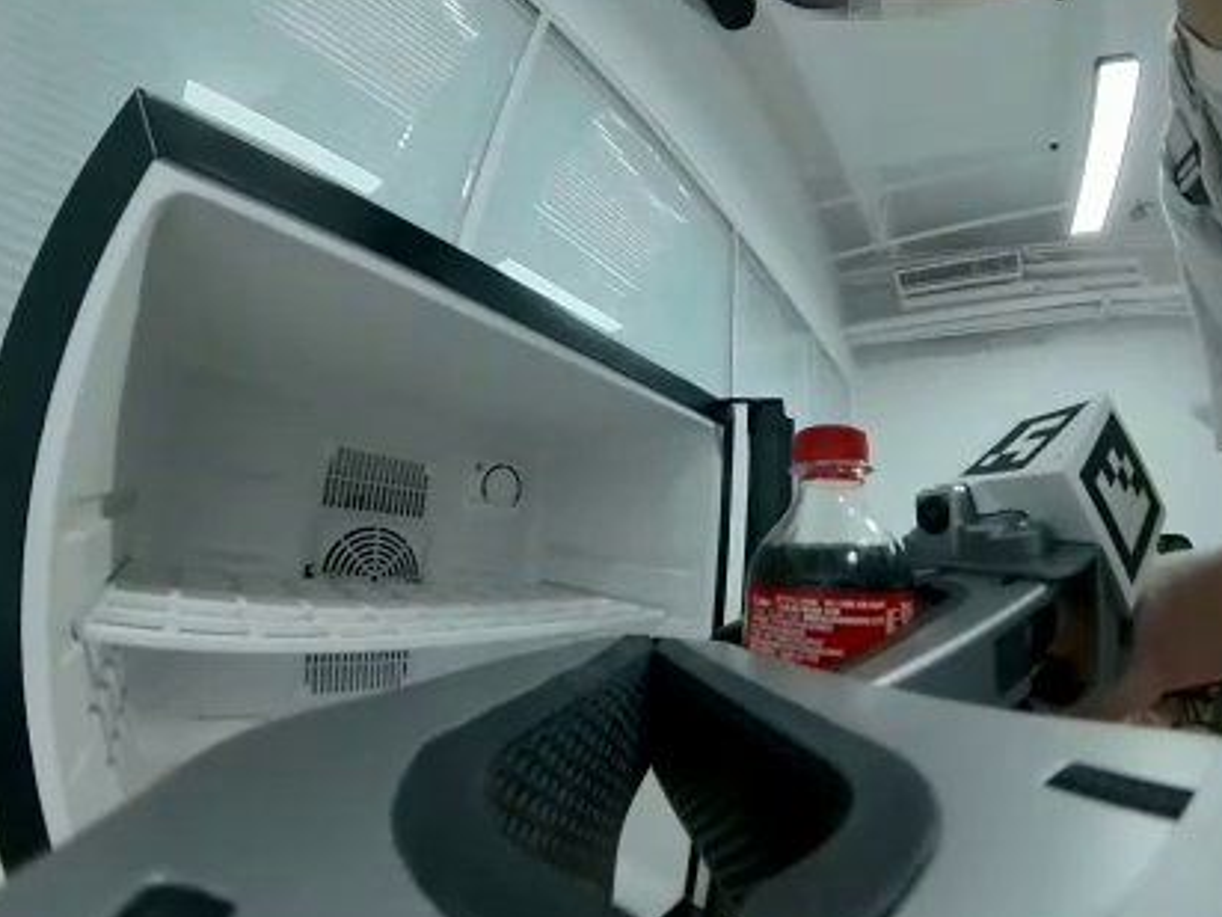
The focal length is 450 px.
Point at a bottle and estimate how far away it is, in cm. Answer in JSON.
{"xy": [831, 580], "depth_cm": 13.5}
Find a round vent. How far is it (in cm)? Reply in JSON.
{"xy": [375, 556], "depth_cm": 31.4}
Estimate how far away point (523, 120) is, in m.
0.869
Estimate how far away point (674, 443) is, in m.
0.377
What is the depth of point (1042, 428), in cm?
16.9
